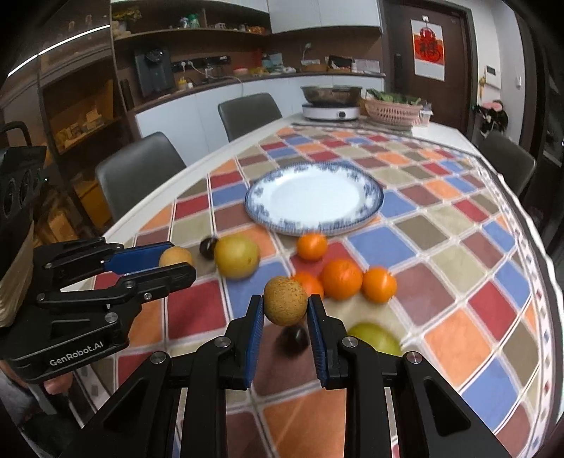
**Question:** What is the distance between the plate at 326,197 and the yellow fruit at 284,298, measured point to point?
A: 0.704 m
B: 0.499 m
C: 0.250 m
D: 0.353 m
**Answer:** C

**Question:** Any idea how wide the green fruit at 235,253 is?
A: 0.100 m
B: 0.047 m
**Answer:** B

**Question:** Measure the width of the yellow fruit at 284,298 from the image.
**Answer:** 0.023 m.

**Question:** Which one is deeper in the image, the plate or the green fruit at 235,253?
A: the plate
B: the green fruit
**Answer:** A

